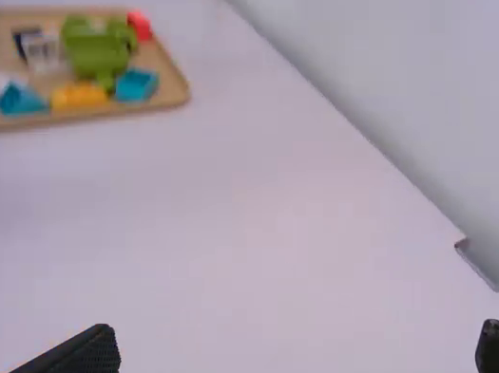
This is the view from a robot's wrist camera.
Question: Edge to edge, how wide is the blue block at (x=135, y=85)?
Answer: 4.7 cm

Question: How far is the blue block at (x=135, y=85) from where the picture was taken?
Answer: 44.4 cm

